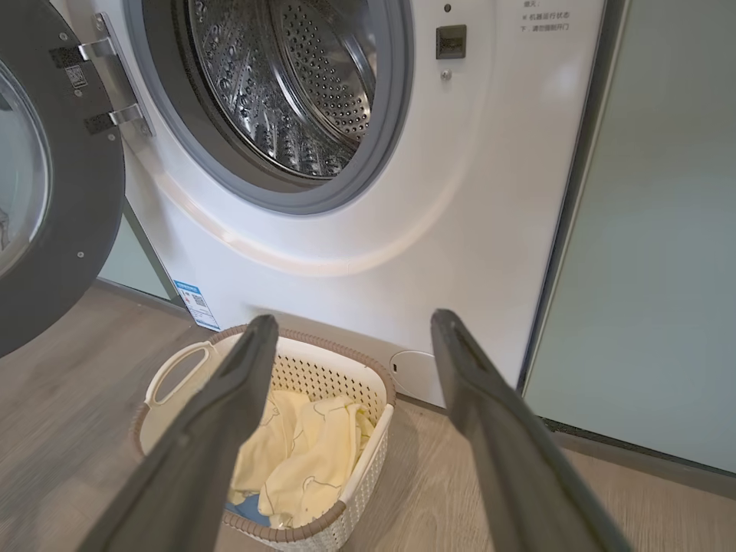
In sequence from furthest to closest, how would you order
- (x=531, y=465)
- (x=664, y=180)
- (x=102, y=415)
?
(x=102, y=415) > (x=664, y=180) > (x=531, y=465)

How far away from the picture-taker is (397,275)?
16.38 inches

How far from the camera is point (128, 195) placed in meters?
0.58

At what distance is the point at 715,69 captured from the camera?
20.8 cm

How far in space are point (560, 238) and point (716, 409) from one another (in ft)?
0.76

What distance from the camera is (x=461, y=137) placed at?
1.008ft

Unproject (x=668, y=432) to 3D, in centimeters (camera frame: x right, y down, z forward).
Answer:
(31.0, 16.2, 38.8)

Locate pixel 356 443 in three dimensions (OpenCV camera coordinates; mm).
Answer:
(-14, 192, 430)

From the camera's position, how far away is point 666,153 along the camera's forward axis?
0.24 meters

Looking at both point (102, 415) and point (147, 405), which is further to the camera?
point (102, 415)

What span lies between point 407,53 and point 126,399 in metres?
0.71

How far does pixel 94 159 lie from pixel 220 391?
490 millimetres

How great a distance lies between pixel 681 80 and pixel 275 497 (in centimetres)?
50.2

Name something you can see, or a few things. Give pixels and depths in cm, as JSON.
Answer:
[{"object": "pale green cabinet panel", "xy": [710, 231], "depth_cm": 26.0}, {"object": "basket", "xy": [334, 368], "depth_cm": 50.7}]

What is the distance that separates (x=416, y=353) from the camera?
1.601 feet

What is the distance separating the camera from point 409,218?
38.1 cm

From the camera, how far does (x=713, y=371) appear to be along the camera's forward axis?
32.4 centimetres

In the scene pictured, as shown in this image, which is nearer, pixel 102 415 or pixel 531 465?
pixel 531 465
